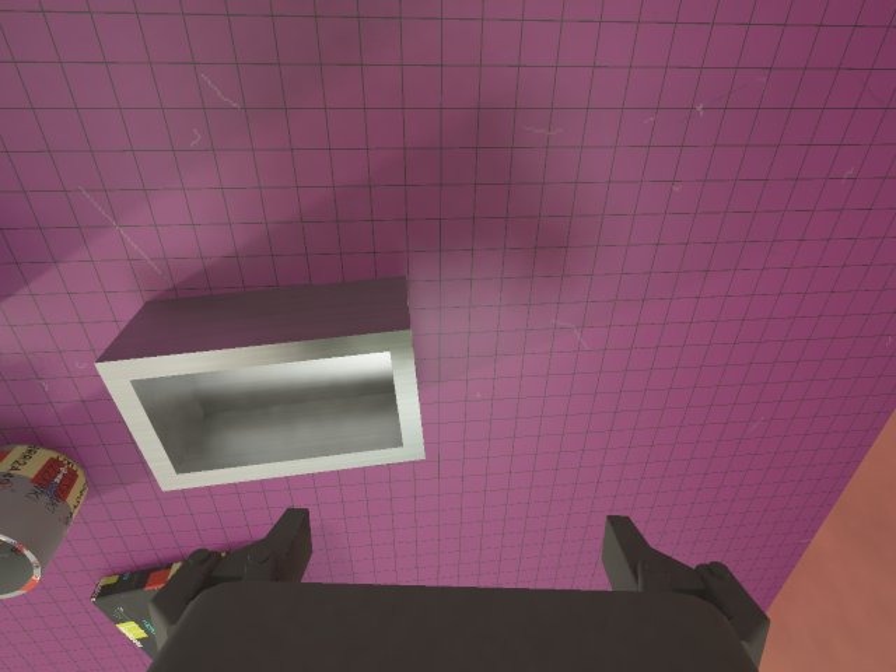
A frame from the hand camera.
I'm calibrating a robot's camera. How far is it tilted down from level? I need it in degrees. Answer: 57
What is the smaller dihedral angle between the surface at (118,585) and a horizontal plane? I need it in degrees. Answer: 89
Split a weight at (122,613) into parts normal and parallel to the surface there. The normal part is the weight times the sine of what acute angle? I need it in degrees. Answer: 90
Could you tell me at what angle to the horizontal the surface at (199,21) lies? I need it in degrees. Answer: 0
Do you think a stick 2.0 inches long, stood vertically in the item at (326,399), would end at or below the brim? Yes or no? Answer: No.
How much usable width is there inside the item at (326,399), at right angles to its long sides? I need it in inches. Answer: 1.7
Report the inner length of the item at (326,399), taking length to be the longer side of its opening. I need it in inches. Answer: 3.3
